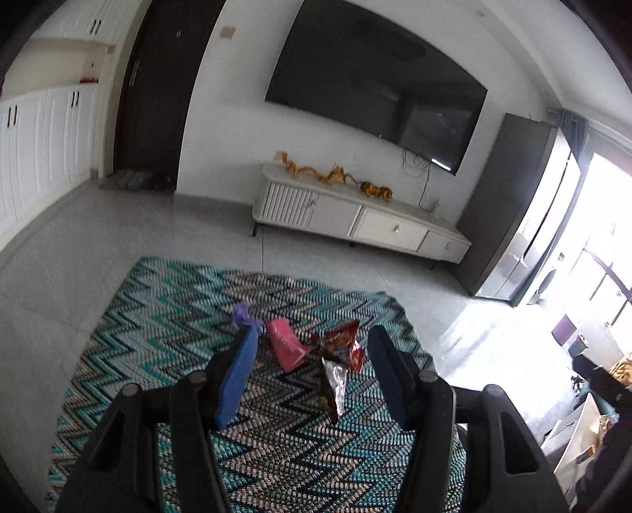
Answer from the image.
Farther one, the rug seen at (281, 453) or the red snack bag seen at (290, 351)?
the red snack bag
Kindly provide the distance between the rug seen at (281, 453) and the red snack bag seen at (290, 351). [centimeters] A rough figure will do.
roughly 14 centimetres
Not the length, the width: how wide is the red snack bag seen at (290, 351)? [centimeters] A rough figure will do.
About 4 centimetres, judging by the image.
